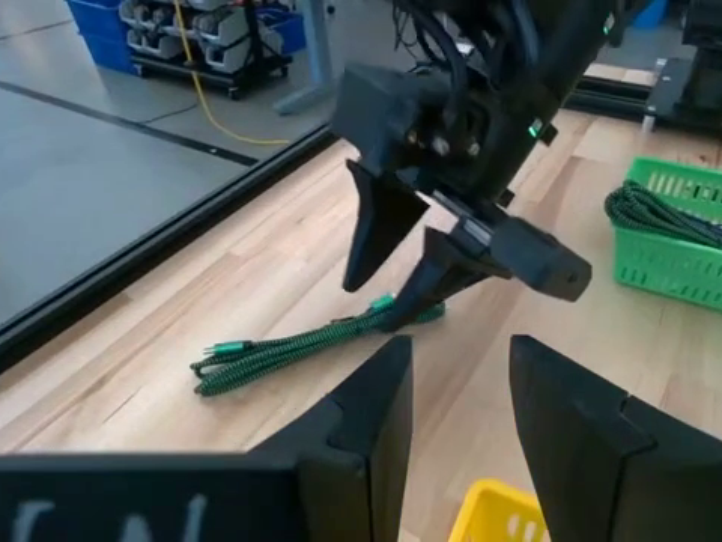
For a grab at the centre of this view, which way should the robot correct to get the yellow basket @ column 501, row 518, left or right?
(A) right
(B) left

(A)

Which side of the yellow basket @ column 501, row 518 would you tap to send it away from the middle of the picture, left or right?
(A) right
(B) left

(B)

